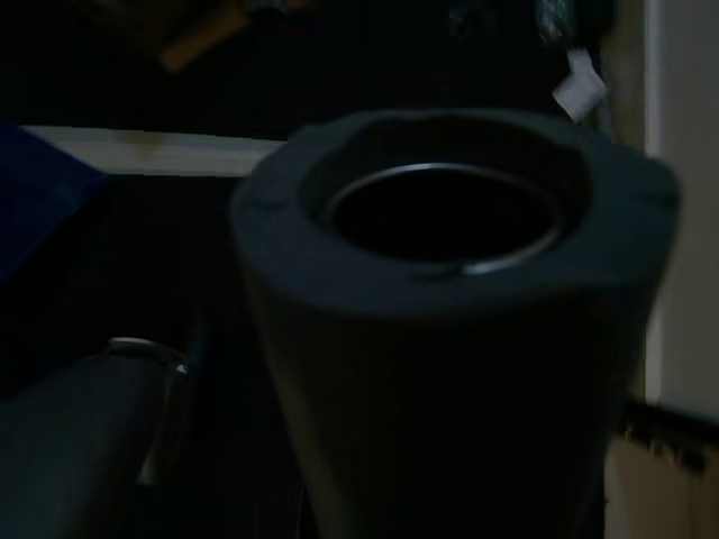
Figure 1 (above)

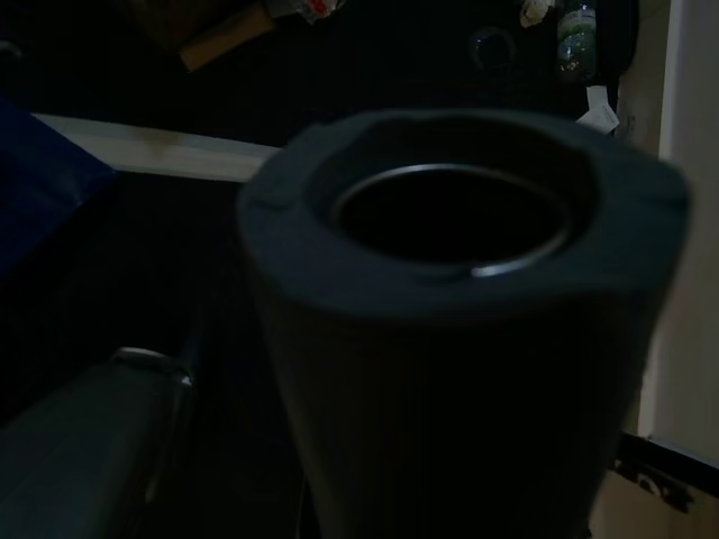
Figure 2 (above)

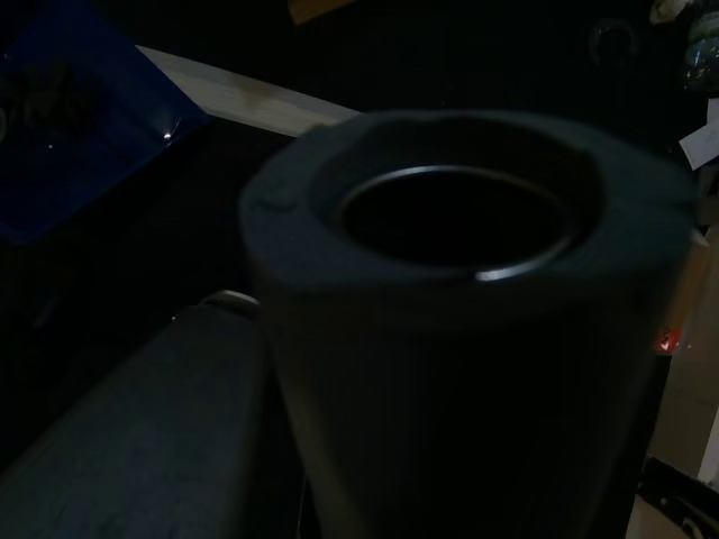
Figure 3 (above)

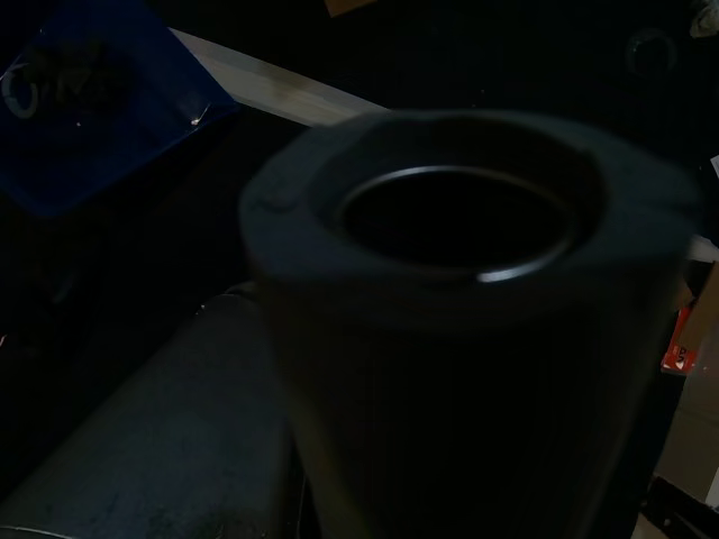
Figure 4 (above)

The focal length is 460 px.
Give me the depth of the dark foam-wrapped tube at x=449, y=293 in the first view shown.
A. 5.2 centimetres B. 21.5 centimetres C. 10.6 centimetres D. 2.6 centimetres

A.

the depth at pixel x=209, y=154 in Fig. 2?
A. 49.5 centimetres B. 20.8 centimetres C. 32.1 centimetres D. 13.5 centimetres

A.

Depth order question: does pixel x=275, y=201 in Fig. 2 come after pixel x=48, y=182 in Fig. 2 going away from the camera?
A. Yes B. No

B.

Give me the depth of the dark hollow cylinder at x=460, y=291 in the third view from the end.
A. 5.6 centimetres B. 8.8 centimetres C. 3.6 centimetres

A.

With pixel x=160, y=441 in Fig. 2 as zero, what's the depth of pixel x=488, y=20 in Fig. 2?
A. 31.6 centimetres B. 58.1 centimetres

A.

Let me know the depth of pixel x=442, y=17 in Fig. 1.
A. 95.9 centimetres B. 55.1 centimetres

B.

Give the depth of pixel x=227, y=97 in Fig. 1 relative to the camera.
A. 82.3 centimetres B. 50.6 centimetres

B.

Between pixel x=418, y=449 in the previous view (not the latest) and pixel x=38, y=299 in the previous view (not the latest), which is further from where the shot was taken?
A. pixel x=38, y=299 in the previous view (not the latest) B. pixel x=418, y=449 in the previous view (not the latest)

A.

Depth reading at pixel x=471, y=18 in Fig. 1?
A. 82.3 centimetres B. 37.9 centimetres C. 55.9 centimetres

C.

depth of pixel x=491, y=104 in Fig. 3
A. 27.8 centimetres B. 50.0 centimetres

B.

